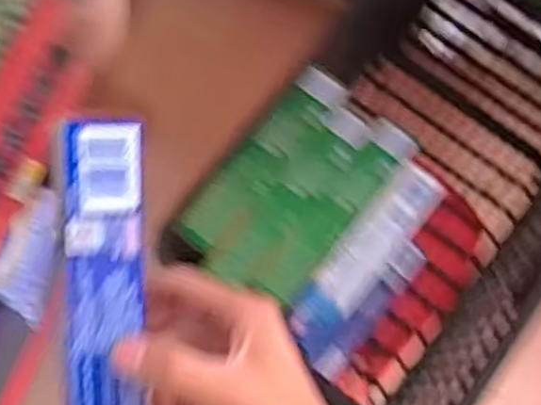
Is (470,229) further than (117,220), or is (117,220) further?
(470,229)

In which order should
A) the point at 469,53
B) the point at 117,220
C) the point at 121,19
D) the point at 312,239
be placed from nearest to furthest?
the point at 117,220, the point at 312,239, the point at 469,53, the point at 121,19

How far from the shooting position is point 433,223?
3.406 feet

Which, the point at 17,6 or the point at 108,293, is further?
the point at 17,6

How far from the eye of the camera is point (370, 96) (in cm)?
103.7

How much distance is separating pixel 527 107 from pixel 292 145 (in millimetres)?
413

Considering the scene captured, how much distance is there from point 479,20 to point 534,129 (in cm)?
20.2

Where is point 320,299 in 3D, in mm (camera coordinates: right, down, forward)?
(50, 98, 726)

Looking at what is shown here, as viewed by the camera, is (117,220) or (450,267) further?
(450,267)

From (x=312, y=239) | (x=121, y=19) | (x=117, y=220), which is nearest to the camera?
(x=117, y=220)

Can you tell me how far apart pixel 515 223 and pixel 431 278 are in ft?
0.441

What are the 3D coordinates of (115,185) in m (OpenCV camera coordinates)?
(-0.068, -0.008, 0.312)

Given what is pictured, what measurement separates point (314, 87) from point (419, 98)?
0.358m

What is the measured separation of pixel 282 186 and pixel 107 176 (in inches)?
16.30

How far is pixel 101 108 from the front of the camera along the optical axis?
5.120 feet

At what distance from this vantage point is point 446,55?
1004 mm

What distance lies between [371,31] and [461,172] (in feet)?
0.762

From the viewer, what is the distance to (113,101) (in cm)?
157.6

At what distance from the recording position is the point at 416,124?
1.032 meters

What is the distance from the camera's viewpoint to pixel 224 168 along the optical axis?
0.725 meters

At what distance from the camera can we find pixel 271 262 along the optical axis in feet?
2.303

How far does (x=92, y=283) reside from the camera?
315 millimetres

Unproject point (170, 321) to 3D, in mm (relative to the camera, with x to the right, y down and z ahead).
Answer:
(-53, 63, 377)
